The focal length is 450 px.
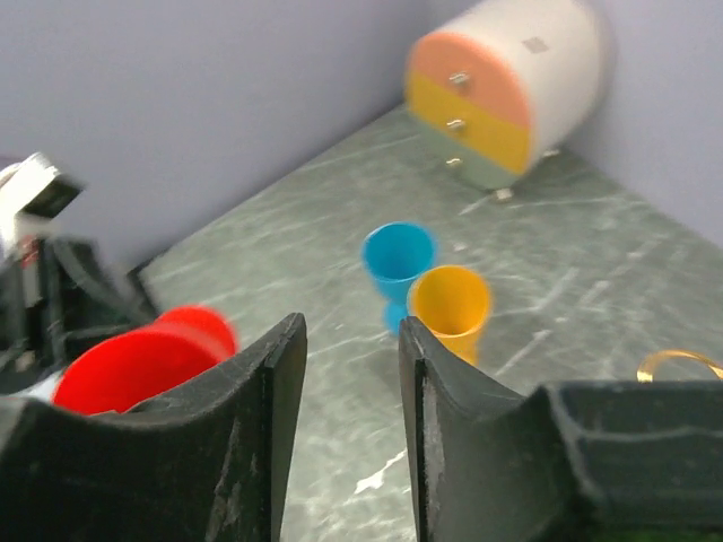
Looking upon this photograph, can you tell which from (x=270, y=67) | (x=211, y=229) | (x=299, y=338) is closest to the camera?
(x=299, y=338)

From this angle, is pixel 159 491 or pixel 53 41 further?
pixel 53 41

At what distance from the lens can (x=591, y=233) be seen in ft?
2.202

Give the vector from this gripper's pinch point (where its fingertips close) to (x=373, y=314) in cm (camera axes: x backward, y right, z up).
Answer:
(-50.3, 0.8, -5.1)

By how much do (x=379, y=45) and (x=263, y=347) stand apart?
802mm

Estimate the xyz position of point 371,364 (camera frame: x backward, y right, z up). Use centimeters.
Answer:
(-61.3, 0.1, -13.3)

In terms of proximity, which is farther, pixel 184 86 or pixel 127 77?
pixel 184 86

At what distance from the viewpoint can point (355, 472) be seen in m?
0.544

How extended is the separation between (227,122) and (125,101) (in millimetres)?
153

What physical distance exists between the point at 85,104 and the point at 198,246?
0.272 metres

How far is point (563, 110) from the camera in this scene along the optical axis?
22.96 inches

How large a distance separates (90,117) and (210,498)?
0.670 meters

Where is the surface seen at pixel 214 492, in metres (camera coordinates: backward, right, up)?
(-0.063, -0.022, -0.032)

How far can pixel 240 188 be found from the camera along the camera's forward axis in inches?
32.06

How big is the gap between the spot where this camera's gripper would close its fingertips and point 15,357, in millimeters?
295

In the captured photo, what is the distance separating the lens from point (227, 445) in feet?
0.224

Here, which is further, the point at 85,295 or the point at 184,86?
the point at 184,86

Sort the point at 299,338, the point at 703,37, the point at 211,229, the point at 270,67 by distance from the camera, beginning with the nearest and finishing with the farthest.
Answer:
1. the point at 299,338
2. the point at 703,37
3. the point at 270,67
4. the point at 211,229

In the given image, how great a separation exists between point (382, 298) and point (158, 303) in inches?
14.40

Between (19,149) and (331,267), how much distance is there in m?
0.438

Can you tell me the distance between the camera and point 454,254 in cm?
68.4

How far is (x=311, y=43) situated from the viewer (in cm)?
71.0

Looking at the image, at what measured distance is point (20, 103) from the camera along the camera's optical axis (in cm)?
52.9

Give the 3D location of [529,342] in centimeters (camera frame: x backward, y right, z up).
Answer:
(-59.7, 21.5, -10.1)

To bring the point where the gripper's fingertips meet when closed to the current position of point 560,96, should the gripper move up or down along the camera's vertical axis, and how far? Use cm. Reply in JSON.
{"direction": "up", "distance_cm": 23.8}

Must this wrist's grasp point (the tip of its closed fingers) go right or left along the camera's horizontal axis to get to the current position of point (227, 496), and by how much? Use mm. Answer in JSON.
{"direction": "left", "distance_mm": 19}

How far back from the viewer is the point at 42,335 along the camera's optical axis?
0.324 m
